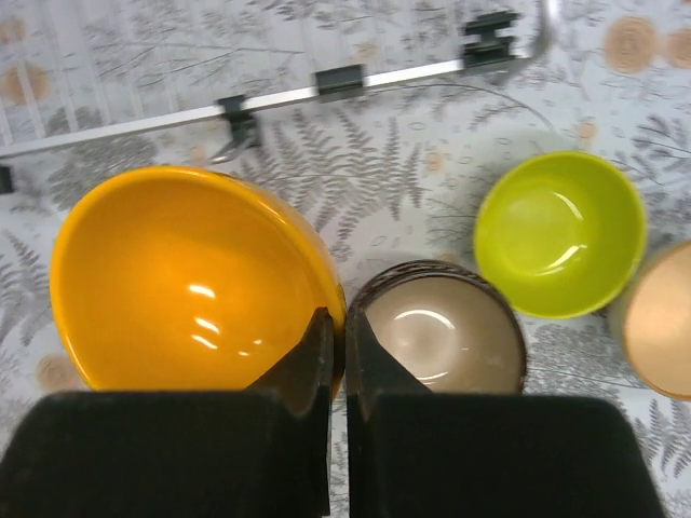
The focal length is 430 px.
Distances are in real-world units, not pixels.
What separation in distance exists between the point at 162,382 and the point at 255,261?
0.06 m

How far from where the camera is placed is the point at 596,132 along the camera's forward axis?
1.041 ft

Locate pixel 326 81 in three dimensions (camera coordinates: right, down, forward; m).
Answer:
(-0.011, -0.102, 0.236)

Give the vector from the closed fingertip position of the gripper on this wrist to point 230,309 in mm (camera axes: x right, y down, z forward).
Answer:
(-48, 0, 34)

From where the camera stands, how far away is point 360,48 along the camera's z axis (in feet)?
1.02

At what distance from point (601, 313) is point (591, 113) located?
0.16 meters

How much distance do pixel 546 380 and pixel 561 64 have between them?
24.8cm

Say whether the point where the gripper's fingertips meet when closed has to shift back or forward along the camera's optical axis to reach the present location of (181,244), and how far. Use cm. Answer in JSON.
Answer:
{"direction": "forward", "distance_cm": 2.3}

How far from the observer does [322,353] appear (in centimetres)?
10.0

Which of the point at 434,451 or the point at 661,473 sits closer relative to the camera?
the point at 434,451

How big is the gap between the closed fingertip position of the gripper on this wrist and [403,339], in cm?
16.1

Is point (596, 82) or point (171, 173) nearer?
point (171, 173)

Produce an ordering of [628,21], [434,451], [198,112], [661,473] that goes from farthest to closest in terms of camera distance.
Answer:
[661,473] → [628,21] → [198,112] → [434,451]

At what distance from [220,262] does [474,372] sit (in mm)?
189

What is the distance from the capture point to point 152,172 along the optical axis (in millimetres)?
129

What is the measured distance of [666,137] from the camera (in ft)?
1.04

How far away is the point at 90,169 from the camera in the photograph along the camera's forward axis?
0.33 meters

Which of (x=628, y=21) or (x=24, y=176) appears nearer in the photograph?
(x=628, y=21)

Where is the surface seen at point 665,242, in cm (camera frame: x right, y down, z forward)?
(25.2, -1.7, 33.0)

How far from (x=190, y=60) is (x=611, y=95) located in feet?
1.04

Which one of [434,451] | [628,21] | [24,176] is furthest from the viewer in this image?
[24,176]

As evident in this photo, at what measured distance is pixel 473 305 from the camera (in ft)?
0.86

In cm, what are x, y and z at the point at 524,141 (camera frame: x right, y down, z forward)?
(13.5, -9.2, 32.0)

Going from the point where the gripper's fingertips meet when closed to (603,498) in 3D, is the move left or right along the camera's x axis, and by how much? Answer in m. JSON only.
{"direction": "right", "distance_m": 0.019}

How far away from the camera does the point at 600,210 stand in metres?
0.30

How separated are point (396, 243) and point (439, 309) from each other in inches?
2.73

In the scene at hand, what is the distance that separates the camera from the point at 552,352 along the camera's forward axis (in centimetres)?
34.7
